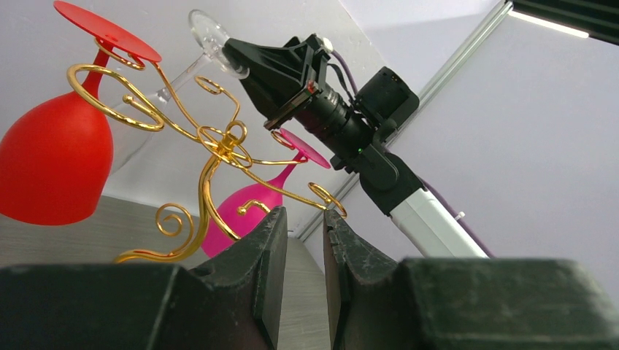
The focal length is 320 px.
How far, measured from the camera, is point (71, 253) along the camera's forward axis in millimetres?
460

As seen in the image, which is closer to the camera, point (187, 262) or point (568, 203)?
point (187, 262)

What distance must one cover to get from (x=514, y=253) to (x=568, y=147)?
0.265 metres

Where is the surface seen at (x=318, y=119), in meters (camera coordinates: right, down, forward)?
(0.011, -0.066, 0.367)

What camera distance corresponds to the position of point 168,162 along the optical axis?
66.3 centimetres

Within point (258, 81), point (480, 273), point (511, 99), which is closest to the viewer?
point (480, 273)

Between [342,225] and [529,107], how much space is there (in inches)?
33.65

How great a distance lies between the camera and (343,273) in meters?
0.074

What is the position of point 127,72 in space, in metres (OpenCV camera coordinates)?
(-0.305, -0.176, 0.525)

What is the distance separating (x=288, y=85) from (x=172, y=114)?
0.378m

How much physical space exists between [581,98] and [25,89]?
1.068 meters

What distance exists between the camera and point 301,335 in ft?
2.167

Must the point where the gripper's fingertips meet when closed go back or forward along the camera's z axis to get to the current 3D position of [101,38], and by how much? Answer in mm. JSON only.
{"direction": "forward", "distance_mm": 78}

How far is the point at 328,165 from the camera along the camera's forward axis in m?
0.350

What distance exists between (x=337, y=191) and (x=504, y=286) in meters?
0.998

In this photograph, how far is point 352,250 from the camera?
0.092 metres

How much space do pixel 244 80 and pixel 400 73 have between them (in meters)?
0.621

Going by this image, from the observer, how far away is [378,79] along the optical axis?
0.379m

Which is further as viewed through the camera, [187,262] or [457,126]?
[457,126]

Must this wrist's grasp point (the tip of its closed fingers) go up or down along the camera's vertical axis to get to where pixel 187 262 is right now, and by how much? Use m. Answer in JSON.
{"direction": "down", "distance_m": 0.148}

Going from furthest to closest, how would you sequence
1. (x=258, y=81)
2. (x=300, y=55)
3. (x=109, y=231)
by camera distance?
1. (x=109, y=231)
2. (x=300, y=55)
3. (x=258, y=81)

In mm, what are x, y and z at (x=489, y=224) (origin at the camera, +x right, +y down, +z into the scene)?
(434, 114, 755)

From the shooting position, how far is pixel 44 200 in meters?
0.253

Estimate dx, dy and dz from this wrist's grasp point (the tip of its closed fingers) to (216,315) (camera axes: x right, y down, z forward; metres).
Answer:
(-0.012, 0.003, -0.102)

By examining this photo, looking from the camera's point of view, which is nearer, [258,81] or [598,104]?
[258,81]

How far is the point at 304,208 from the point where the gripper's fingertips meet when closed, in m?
0.874

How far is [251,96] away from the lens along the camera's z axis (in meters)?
0.329
